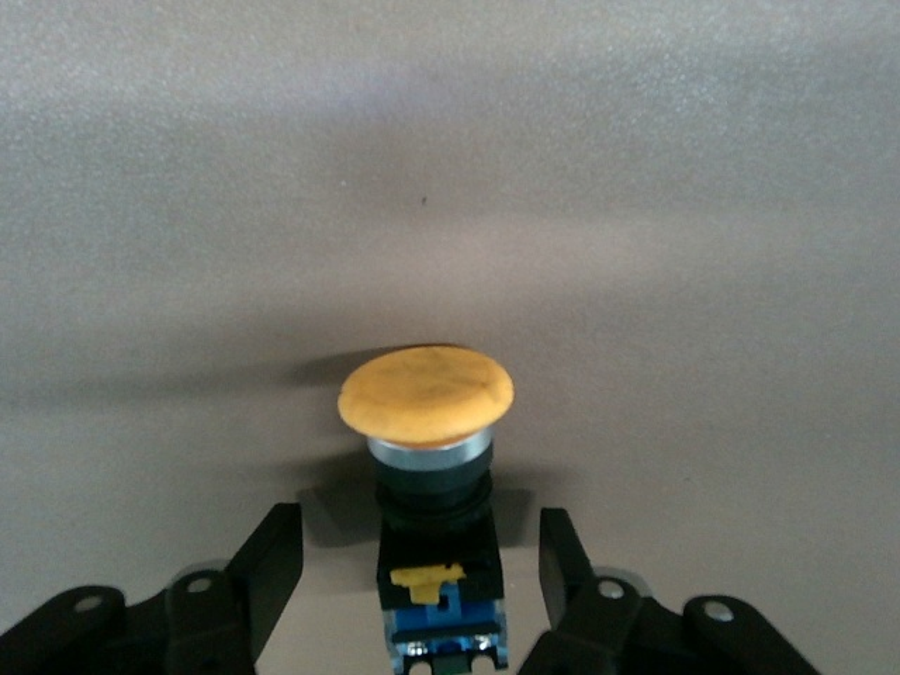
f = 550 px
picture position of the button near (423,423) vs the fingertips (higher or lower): Higher.
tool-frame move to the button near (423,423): 0.4 centimetres to the right / 5.1 centimetres up / 5.3 centimetres back.
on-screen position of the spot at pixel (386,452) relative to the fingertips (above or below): Above.
